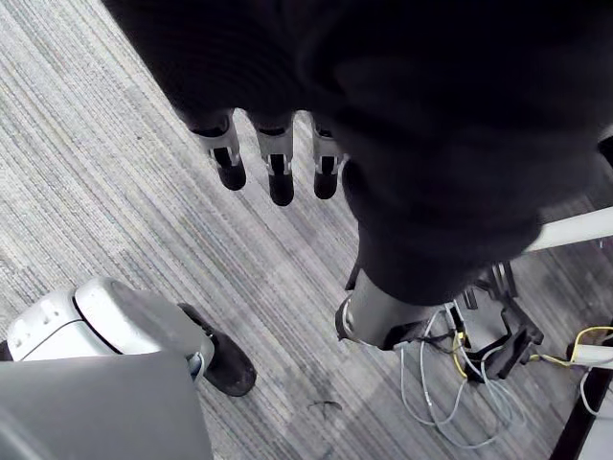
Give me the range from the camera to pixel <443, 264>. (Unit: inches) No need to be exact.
I'd say 3 inches.

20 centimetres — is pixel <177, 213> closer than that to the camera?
no

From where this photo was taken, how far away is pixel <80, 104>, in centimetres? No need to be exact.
Around 48 centimetres.

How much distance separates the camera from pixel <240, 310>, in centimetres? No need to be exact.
The depth is 51 centimetres.

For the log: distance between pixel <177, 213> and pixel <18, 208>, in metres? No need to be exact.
0.22 metres

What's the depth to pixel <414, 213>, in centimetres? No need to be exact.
Estimated at 6 centimetres.

